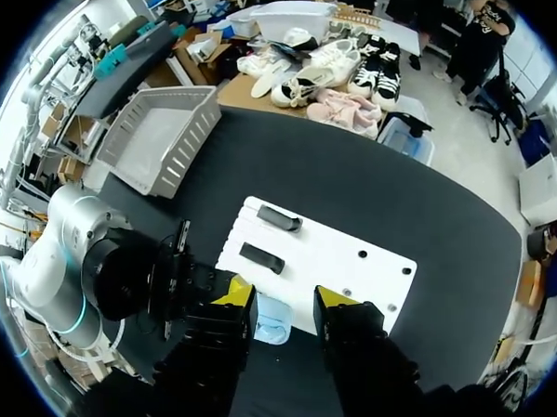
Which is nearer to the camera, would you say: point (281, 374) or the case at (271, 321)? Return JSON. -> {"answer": "case at (271, 321)"}
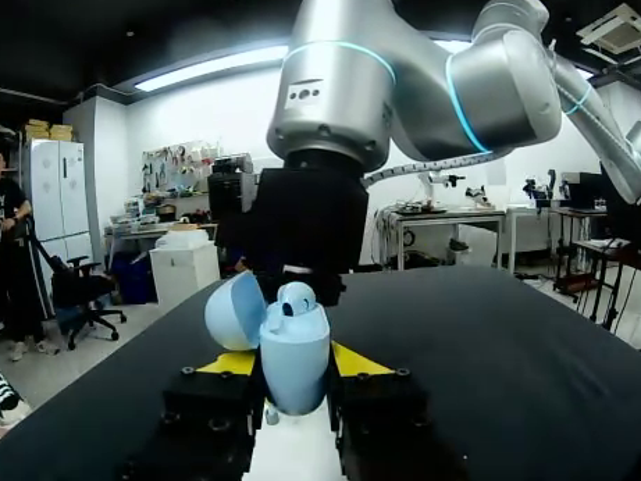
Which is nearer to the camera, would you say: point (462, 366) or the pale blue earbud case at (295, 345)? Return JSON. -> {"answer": "pale blue earbud case at (295, 345)"}
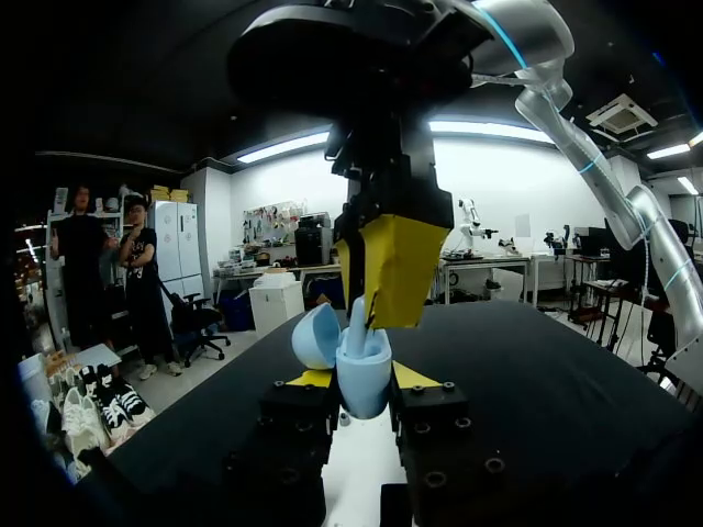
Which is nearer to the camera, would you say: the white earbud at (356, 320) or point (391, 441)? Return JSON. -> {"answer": "white earbud at (356, 320)"}
